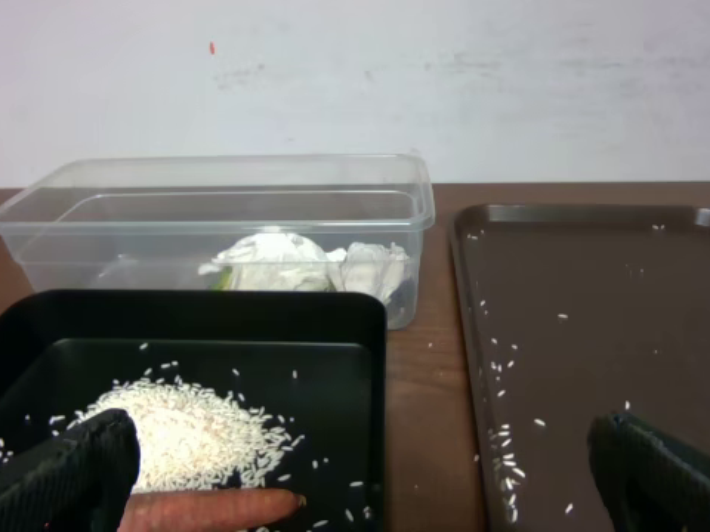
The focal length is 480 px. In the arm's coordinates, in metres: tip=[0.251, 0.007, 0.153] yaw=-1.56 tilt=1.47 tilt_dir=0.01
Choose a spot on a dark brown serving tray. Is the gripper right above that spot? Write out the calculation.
Dark brown serving tray: pixel (690, 339)
Where the gripper would land: below the picture
Gap right in the picture ≈ 0.239 m
Gap up in the picture ≈ 0.206 m
Picture right, in the arm's axes = (cos(yaw), sin(yaw)) = (cos(-1.56), sin(-1.56)) = (0.011, -1.000)
Picture up, in the arm's axes = (-sin(yaw), cos(yaw)) = (1.000, 0.011)
Move = gap right × picture right + gap up × picture up = 0.239 × (0.011, -1.000) + 0.206 × (1.000, 0.011) = (0.209, -0.237) m
Target = tip + move = (0.251, 0.007) + (0.209, -0.237) = (0.460, -0.230) m
Distance to move = √(0.209² + (-0.237)²) = 0.316 m
Lined up (within 0.02 m)? 0.316 ≥ 0.02, so no
